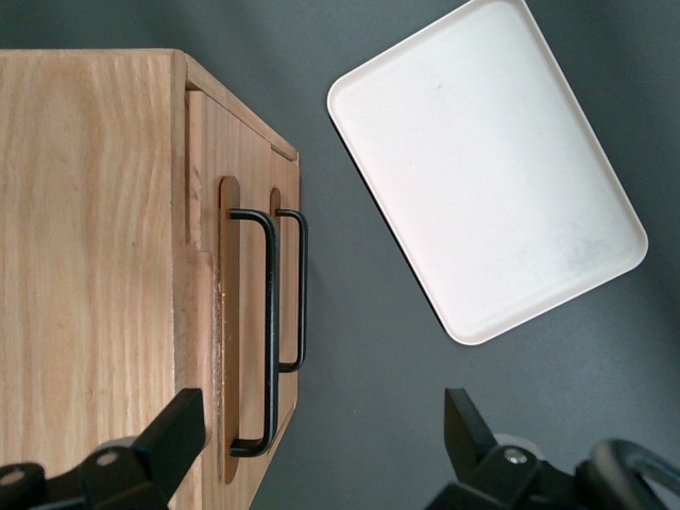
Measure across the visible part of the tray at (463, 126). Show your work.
Real size ≈ 38.5 cm
Opposite edges: (414, 34), (556, 305)
Size in pixels = √((556 - 414)² + (305 - 34)²) = 306 px
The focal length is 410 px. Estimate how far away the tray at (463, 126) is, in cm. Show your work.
Depth = focal length · real size / size in pixels = 410 · 38.5 / 306 = 51.6 cm
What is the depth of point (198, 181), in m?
0.230
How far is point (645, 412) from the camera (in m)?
0.518
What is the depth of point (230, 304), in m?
0.273
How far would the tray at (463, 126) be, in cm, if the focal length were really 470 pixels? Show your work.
Depth = focal length · real size / size in pixels = 470 · 38.5 / 306 = 59.1 cm
